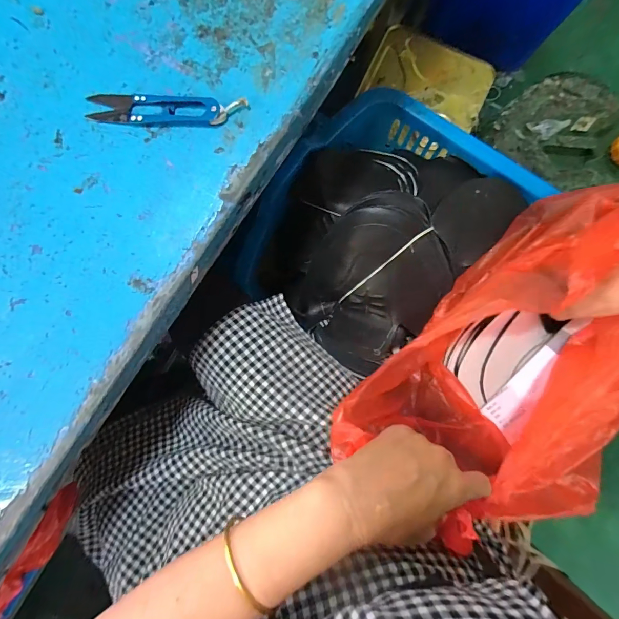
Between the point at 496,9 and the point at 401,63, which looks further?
the point at 496,9

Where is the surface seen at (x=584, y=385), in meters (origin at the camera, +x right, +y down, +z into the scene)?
(0.254, 0.070, 0.323)

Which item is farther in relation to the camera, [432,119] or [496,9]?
[496,9]

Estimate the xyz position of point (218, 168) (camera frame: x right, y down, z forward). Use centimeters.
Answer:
(-7.1, -10.9, 27.1)

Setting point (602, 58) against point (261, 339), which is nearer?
point (261, 339)

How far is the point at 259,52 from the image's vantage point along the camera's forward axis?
0.276 metres

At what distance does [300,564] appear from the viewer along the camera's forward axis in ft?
0.728

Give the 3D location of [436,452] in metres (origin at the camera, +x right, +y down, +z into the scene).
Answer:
(0.098, 0.109, 0.268)

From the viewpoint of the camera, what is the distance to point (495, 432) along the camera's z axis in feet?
1.201

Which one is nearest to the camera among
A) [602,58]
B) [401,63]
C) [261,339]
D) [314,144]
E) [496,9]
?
[261,339]

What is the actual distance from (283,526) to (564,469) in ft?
0.984

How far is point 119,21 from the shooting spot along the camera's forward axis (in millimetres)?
281

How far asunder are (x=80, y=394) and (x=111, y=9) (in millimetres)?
306

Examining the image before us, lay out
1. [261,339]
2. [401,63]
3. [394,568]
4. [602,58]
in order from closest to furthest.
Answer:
[394,568]
[261,339]
[401,63]
[602,58]

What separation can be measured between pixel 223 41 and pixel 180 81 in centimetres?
4.7

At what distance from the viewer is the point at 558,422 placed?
1.021ft

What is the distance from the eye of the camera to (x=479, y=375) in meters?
0.441

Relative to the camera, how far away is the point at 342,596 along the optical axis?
24.4 cm

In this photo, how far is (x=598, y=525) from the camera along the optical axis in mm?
979

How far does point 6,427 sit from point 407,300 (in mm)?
425

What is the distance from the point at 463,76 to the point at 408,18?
21.76 inches

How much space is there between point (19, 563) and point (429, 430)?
914 mm

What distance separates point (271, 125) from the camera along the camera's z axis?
0.274 meters
